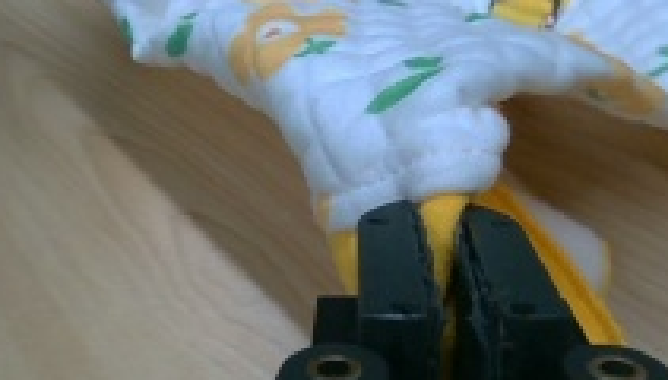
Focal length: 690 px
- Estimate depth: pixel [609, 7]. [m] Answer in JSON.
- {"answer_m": 0.201}
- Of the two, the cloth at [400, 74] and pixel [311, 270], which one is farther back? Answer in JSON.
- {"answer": "pixel [311, 270]"}
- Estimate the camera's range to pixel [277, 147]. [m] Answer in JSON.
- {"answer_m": 0.231}
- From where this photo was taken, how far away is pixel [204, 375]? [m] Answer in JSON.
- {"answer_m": 0.183}
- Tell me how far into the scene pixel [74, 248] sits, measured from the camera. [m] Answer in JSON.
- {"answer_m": 0.216}
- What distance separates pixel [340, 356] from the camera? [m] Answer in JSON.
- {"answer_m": 0.072}
